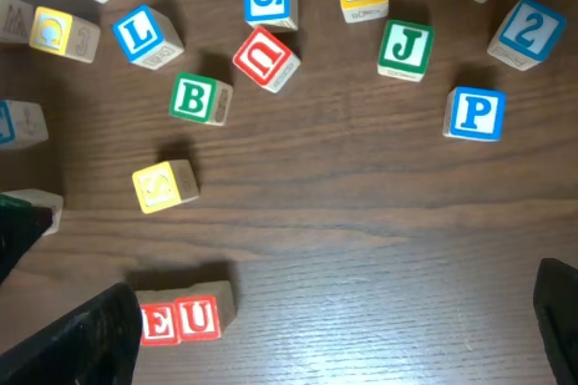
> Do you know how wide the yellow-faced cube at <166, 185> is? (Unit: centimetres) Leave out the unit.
3.9
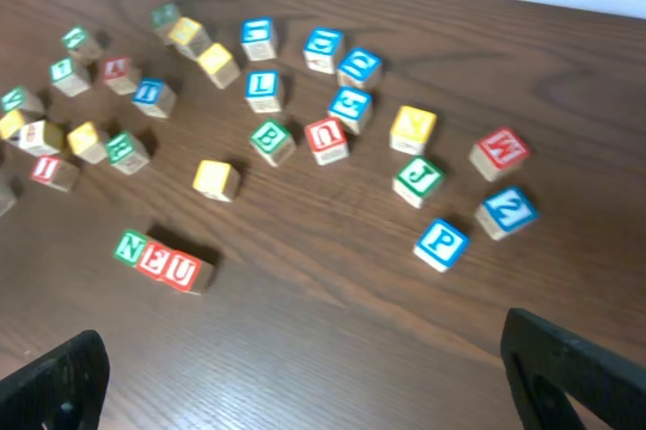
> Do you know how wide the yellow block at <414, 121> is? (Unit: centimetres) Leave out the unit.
3.3
